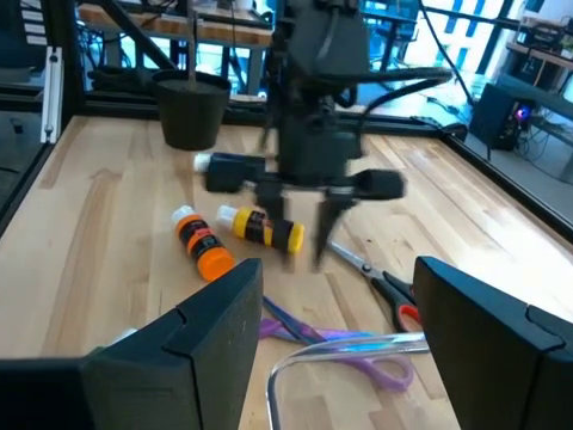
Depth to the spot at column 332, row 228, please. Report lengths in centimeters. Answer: 37.0 centimeters
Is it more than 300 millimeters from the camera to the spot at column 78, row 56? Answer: Yes
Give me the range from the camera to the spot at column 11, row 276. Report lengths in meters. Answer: 0.360 meters
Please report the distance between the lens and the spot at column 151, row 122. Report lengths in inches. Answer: 27.1 inches
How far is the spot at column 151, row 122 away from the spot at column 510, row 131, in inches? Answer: 136.3 inches
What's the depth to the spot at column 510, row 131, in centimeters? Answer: 329.9 centimeters
